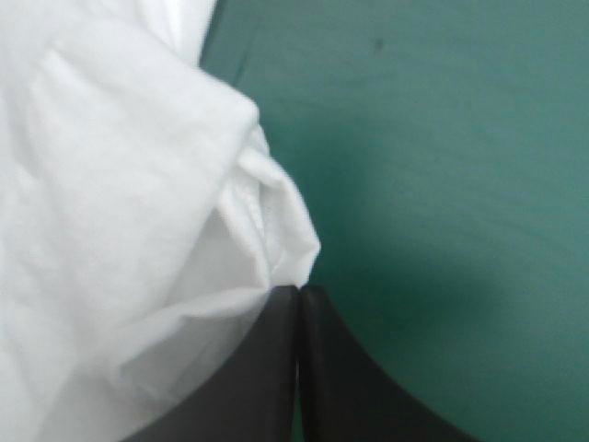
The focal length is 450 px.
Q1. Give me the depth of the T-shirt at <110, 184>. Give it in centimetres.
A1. Around 13.0 cm

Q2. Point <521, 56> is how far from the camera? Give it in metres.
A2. Around 0.126 m

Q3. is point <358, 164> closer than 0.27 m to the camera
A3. Yes

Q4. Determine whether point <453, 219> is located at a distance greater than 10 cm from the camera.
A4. Yes

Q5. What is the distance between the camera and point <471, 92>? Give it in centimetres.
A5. Around 12.8 cm

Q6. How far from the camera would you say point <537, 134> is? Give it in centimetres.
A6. Around 12.9 cm

